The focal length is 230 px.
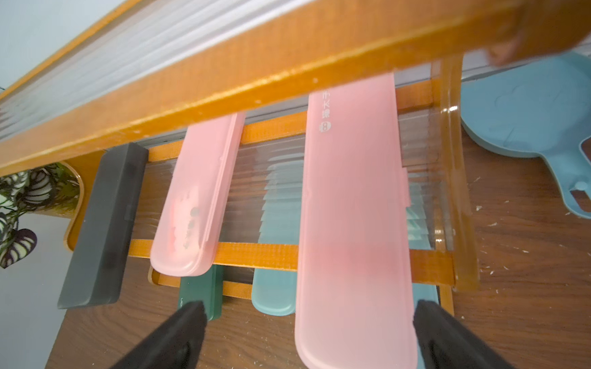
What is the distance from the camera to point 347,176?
15.6 cm

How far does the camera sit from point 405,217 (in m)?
0.136

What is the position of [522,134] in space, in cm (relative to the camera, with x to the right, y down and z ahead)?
(25.8, -5.3, 25.3)

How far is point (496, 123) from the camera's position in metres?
0.270

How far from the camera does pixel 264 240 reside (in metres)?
0.193

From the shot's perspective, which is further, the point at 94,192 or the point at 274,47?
the point at 94,192

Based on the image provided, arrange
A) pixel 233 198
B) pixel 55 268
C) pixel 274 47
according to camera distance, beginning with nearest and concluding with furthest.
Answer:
pixel 274 47 < pixel 233 198 < pixel 55 268

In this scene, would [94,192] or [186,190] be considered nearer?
[186,190]

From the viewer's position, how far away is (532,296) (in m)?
0.223

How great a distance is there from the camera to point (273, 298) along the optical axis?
0.981 feet

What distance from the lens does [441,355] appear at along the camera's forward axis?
0.075 meters

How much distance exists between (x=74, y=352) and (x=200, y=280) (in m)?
0.435

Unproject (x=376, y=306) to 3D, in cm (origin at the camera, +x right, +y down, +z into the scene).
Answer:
(4.6, 6.4, 12.7)

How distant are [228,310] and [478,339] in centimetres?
37.7

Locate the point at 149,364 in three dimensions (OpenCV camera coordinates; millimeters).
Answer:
(-45, 52, 71)

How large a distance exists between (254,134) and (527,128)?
0.306 metres

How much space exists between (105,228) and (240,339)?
0.233 m

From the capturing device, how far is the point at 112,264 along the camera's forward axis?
0.265 m

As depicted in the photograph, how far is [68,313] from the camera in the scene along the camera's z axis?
578 millimetres

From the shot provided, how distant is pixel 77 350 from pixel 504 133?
873mm

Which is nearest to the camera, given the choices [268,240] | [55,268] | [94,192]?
[268,240]

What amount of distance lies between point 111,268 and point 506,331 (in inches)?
16.81

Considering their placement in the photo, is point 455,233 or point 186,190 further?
point 186,190
